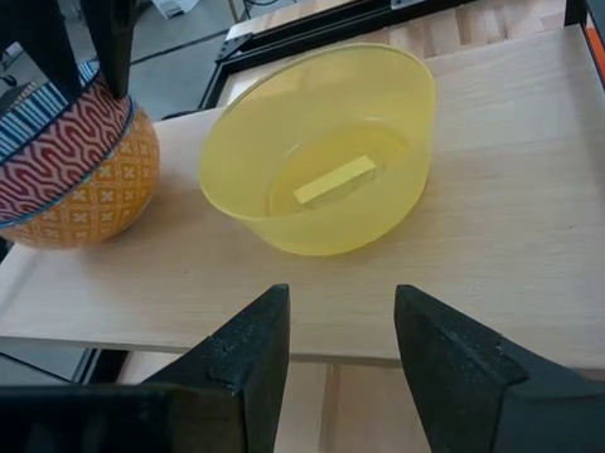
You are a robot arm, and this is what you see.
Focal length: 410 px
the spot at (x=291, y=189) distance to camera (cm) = 24
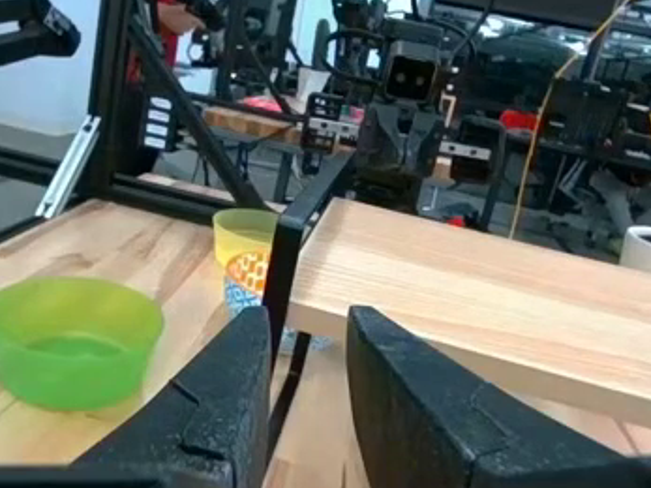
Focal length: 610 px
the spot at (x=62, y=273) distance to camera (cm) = 56
